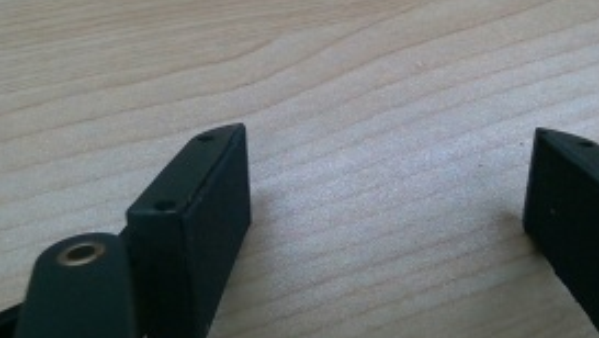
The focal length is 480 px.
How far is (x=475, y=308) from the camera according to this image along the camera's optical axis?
0.101 m

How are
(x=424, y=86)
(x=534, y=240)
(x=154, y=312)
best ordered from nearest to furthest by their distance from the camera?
(x=154, y=312)
(x=534, y=240)
(x=424, y=86)

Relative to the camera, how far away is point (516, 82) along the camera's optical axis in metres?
0.123

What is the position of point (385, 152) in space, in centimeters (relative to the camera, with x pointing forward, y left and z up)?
(11.7, -2.1, 0.4)

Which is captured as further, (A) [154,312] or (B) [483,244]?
(B) [483,244]

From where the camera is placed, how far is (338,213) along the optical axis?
4.38 inches

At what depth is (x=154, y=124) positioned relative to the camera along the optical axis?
125 millimetres

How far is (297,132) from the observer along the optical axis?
12.1 cm

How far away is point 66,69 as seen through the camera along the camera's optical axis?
13.4cm

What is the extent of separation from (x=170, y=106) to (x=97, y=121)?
0.018 m

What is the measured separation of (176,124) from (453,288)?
78mm

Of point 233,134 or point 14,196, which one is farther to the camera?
point 14,196

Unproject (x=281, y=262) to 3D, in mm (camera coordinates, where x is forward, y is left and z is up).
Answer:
(108, 4, -20)

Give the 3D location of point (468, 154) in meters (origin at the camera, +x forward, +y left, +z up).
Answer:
(0.115, -0.042, 0.004)

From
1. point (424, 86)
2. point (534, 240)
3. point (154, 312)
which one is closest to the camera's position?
point (154, 312)

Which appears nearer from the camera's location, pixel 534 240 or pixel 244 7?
pixel 534 240

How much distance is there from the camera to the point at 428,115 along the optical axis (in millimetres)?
120

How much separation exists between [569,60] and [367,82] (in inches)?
2.26

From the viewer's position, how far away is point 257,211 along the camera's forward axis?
0.113 m

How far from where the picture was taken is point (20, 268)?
111 millimetres

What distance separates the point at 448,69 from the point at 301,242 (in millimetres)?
62

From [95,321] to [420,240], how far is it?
7.1 centimetres

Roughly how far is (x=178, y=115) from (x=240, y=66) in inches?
0.83
